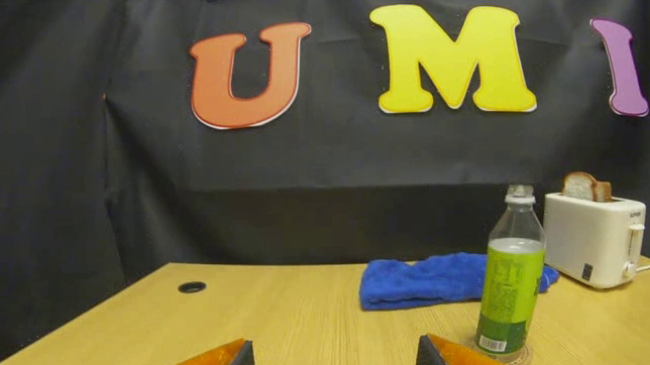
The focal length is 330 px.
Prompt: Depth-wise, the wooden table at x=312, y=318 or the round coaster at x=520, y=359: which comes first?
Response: round coaster

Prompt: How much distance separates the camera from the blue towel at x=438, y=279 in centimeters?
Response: 44.8

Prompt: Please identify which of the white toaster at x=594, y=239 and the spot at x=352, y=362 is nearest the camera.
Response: spot at x=352, y=362

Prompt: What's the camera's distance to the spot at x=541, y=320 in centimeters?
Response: 31.4

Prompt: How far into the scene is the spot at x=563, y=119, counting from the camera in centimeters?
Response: 52.9

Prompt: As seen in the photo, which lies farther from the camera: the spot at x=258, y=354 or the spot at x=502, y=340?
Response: spot at x=258, y=354

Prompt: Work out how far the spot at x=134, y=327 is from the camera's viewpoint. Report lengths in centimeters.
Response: 35.5

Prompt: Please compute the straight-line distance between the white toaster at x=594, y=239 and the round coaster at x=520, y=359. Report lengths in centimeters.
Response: 26.0

